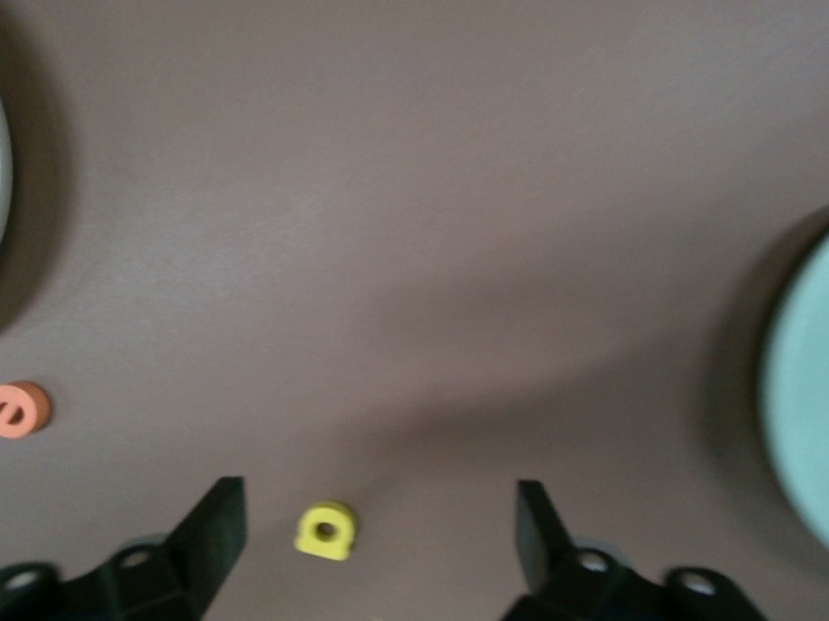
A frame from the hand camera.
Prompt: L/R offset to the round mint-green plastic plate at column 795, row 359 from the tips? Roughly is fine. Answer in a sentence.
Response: The off-center distance of the round mint-green plastic plate at column 795, row 359 from the gripper centerline is 7 in right.

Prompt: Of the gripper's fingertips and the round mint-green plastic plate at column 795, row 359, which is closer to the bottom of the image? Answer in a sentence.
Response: The gripper's fingertips are nearer the bottom of the image than the round mint-green plastic plate at column 795, row 359.

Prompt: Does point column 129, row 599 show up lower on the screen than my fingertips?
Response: Yes.

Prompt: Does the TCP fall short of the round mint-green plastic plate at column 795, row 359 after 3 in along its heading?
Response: No

